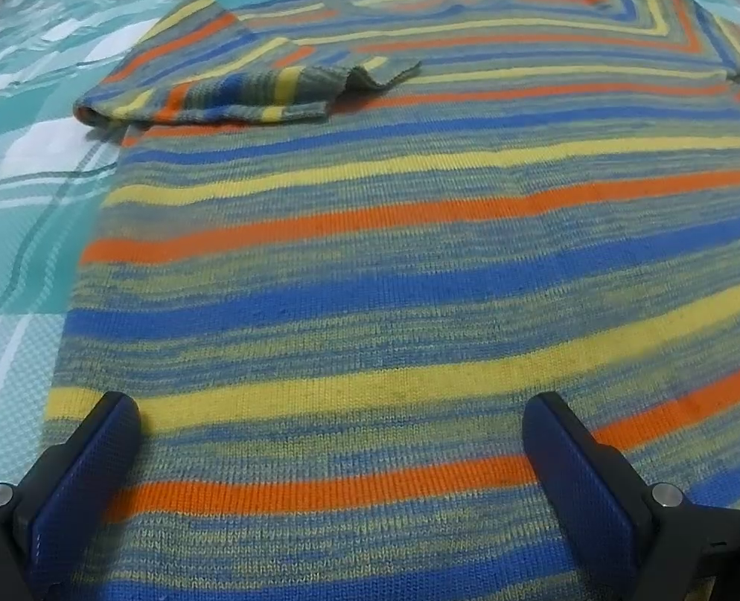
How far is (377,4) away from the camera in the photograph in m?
0.293

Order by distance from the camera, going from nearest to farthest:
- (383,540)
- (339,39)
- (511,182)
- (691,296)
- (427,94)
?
(383,540), (691,296), (511,182), (427,94), (339,39)

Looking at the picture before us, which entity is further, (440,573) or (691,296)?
(691,296)

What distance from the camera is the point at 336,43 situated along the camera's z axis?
0.807 feet

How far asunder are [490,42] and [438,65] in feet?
0.165

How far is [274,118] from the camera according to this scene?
0.185 metres

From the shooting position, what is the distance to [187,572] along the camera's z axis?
7.5cm

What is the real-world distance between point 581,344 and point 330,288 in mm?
68

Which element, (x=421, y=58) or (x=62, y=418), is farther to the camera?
(x=421, y=58)

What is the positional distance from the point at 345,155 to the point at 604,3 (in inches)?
12.13

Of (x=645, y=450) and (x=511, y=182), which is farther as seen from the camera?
(x=511, y=182)

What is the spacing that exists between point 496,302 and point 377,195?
0.056 meters

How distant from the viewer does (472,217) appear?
13.9 cm

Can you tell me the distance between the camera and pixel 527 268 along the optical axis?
0.408 feet

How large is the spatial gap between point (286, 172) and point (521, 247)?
0.087 m

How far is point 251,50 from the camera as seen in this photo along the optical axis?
0.249 metres

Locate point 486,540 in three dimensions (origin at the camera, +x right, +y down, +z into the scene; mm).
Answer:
(24, 47, 80)

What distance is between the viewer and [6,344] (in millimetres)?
118

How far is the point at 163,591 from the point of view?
0.234 feet

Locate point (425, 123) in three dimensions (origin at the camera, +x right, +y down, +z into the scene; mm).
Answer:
(24, -72, 176)

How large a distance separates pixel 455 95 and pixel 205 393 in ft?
0.544

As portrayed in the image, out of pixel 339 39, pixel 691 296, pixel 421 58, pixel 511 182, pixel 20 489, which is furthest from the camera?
pixel 339 39

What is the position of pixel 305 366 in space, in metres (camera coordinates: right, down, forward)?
(-0.015, 0.016, 0.109)
